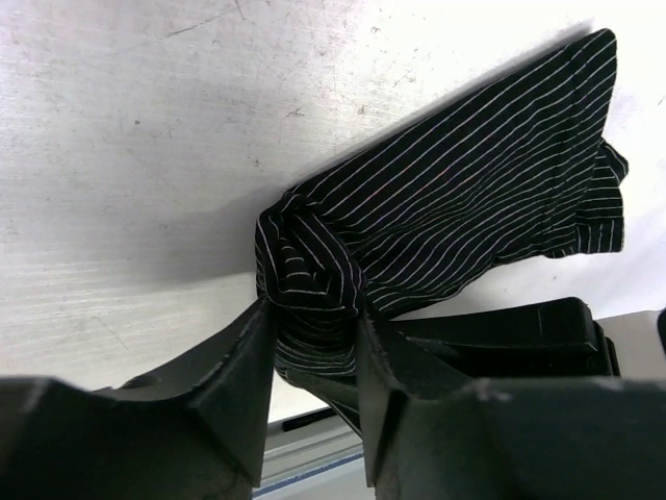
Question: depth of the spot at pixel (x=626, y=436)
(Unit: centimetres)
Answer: 3.1 cm

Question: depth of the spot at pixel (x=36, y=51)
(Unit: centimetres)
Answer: 9.1 cm

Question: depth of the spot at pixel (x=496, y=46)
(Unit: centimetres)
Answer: 14.6 cm

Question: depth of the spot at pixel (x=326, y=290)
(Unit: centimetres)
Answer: 13.8 cm

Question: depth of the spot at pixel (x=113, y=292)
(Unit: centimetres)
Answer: 14.1 cm

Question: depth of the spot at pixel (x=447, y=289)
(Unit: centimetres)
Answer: 22.5 cm

